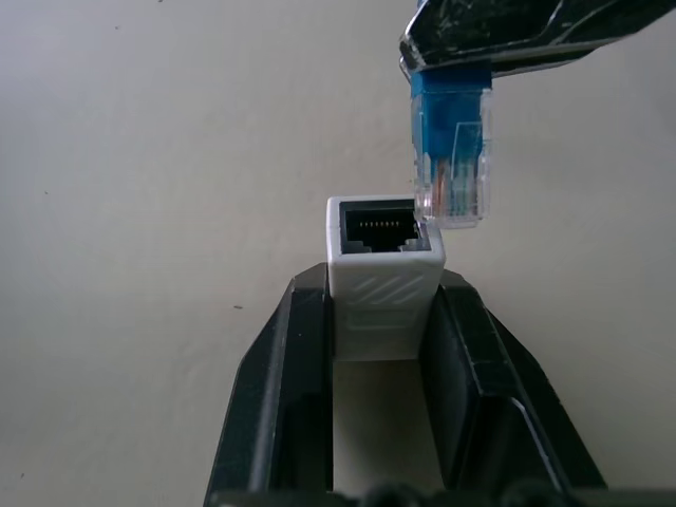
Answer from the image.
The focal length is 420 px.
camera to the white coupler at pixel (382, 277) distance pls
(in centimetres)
7.5 cm
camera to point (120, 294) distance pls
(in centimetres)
10.8 cm
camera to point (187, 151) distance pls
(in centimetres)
13.6 cm
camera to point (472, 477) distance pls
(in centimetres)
6.6 cm
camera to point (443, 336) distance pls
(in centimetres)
7.3 cm
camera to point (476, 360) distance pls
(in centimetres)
6.4 cm
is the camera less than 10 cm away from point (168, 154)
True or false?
false
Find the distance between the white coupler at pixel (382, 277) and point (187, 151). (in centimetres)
9.2 cm
